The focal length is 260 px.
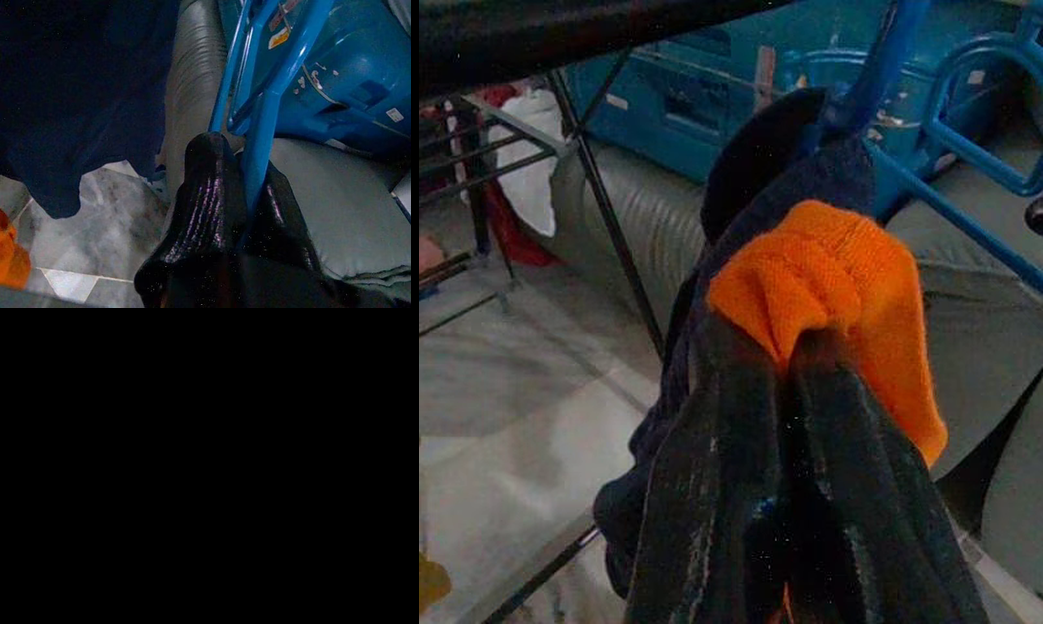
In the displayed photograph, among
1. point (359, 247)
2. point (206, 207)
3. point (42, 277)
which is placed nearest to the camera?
point (206, 207)

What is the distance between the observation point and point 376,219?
1.340 feet

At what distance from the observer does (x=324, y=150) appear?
0.445 meters

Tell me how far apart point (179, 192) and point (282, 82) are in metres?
0.044

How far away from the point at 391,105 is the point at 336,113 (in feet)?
0.241

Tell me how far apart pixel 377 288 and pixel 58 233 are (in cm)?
72.9

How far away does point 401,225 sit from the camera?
0.421 meters

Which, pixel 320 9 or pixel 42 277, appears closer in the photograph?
pixel 320 9

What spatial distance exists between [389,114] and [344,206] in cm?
15.0

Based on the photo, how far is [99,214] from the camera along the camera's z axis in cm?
77.7

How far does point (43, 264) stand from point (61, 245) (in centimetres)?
5.7

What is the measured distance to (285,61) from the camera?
0.242 feet

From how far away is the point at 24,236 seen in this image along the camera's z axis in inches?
26.61

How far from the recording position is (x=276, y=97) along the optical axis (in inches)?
3.07

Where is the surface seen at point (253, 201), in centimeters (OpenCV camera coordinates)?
(1.3, 1.4, 7.1)

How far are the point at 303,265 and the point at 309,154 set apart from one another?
0.395 m

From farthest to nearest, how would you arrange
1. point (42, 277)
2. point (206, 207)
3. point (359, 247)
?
point (42, 277) → point (359, 247) → point (206, 207)

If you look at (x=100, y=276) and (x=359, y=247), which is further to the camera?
(x=100, y=276)

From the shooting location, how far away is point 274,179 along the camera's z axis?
2.87 inches

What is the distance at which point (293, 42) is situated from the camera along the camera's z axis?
0.073 meters

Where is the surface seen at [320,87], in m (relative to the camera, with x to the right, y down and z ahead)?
(0.154, -0.086, 0.350)

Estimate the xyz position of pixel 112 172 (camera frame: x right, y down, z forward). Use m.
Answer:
(-0.307, 0.073, 0.859)

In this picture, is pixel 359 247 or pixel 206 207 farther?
pixel 359 247
